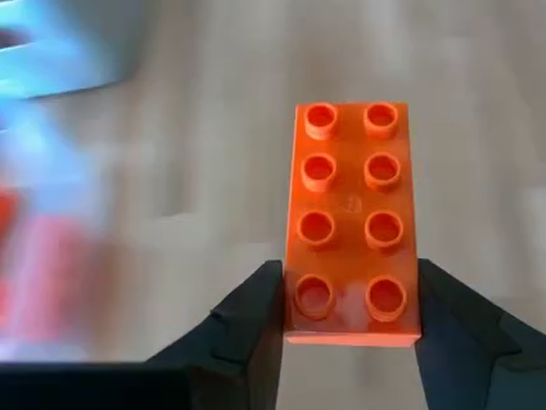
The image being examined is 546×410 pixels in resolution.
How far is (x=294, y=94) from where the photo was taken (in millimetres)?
258

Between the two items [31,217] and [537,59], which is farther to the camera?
[31,217]

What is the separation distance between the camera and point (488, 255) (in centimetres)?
18.4

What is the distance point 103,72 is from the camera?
30.5cm

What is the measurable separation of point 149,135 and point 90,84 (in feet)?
0.238

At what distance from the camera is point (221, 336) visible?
67 mm

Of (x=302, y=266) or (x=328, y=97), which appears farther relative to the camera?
(x=328, y=97)

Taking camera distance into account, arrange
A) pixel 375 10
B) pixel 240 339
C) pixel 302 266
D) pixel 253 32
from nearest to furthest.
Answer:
pixel 240 339
pixel 302 266
pixel 375 10
pixel 253 32

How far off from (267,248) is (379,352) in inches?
3.05

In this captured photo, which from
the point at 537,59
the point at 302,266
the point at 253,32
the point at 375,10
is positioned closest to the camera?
the point at 302,266

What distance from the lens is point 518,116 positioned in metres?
0.205

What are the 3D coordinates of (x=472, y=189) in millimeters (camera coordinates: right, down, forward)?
(99, -8, 198)

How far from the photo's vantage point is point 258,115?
0.261 m

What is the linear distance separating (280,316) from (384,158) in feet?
0.153

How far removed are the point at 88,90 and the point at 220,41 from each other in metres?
0.108

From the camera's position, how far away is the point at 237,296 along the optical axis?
0.083 m

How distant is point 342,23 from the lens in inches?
10.59

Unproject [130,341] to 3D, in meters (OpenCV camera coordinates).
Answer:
(-0.076, 0.073, 0.228)

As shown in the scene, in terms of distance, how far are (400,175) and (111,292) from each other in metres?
0.197

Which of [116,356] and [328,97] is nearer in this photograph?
[116,356]

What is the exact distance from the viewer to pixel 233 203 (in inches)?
9.49

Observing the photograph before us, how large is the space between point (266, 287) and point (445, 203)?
14.3 cm

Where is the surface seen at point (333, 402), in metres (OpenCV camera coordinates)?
(0.027, 0.088, 0.182)
